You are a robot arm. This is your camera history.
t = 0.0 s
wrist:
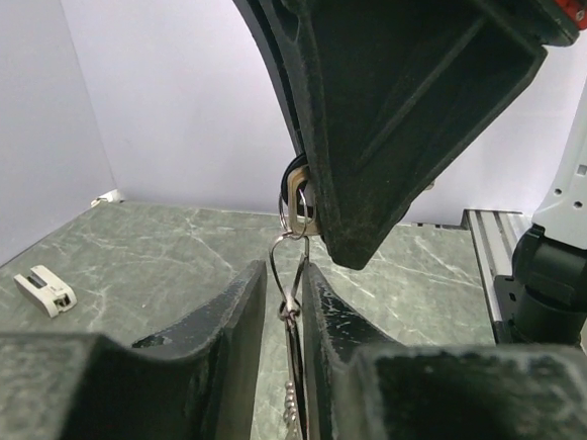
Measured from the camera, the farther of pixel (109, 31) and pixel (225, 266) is pixel (109, 31).
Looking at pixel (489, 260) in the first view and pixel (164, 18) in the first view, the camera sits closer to pixel (489, 260) in the first view.
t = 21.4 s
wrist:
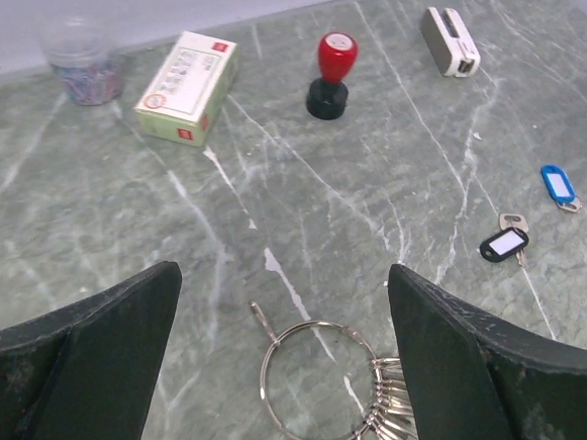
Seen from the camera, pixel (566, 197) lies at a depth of 0.373 metres.
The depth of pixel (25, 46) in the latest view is 0.397 metres.
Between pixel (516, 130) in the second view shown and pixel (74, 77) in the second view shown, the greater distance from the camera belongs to pixel (516, 130) in the second view shown.
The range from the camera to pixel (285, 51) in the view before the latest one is 0.089 metres.
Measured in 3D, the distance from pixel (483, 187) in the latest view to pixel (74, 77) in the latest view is 0.389 metres.
